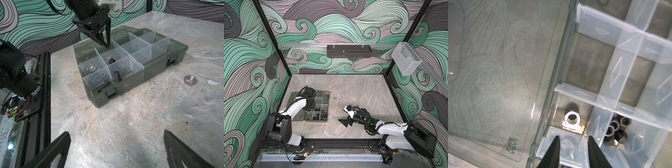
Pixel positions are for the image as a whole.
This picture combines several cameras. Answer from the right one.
Operator: What side-to-side motion aligns the claw with the silver nut at pixel (571, 118)?
Robot: I'd say 0.1 inches to the left.
Operator: Tell me the distance between the camera and the silver nut at pixel (571, 118).
Robot: 6.1 inches or so.
